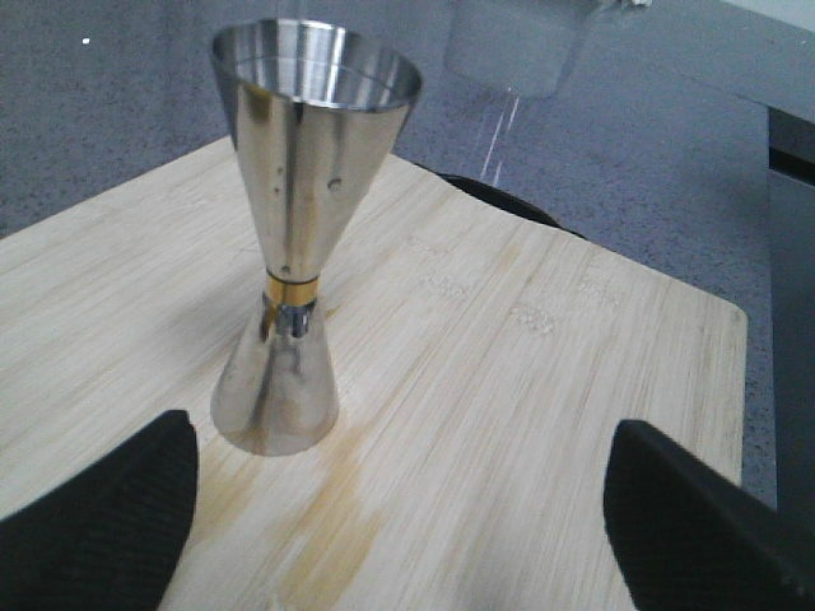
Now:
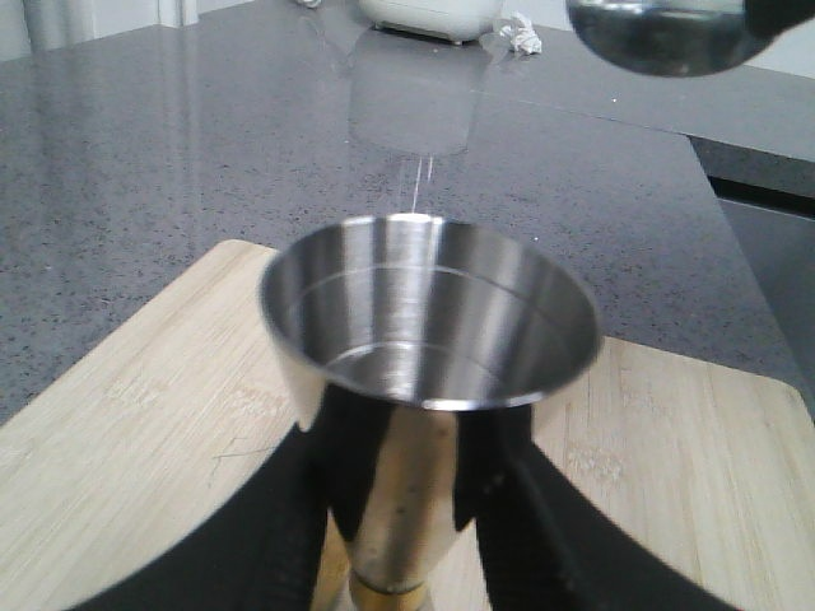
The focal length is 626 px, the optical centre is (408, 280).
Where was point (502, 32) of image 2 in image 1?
out of view
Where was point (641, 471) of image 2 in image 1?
[569, 333]
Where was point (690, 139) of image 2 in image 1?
[770, 111]
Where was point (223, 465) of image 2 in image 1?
[242, 254]
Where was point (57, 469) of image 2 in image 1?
[127, 229]
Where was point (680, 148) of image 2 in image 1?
[753, 116]
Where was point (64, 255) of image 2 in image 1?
[159, 103]
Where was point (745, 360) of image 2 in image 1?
[720, 292]
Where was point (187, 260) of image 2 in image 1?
hidden
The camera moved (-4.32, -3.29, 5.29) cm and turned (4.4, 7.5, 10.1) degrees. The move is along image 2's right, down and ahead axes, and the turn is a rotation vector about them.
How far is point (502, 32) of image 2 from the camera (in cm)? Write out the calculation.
In image 1: out of view, so can't triangulate
Depth ≈ 99.2 cm
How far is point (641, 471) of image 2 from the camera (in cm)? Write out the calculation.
In image 1: (569, 333)
Lens distortion: small
Corrected for the turn = (569, 333) rotated by (-4.4, -7.5, -10.1) degrees = (496, 358)
Parallax in x = 496 − 641 = -145 px
Pixels from centre = 496 − 408 = 88 px
Depth = (focal length × move right − pixels from centre × move ahead) ÷ parallax = (626 × (-4.32) − 88 × 5.29) ÷ (-145) = (-2704.32 − 465.52) ÷ (-145) = -3169.84 ÷ (-145) = 21.9 cm
